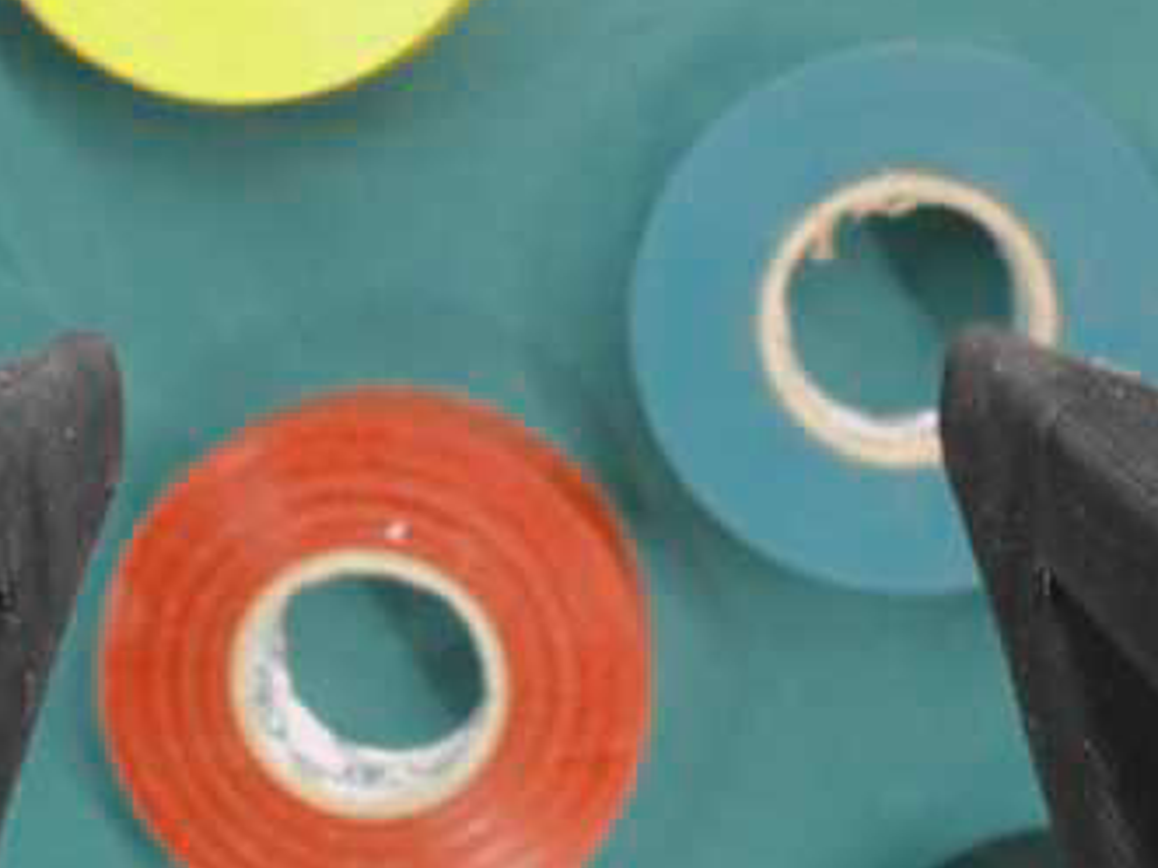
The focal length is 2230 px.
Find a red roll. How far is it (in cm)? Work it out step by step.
Position in the image: (365, 848)
Edge pixels: (103, 670), (648, 670)
Size in pixels = 648 − 103 = 545 px
True size ≈ 7.4 cm
Distance = focal length × true size / size in pixels = 2230 × 7.4 / 545 = 30.3 cm
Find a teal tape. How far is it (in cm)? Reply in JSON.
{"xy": [970, 120], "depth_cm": 28.1}
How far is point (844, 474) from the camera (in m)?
0.29
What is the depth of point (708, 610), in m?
0.31
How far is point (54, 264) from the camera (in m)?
0.32
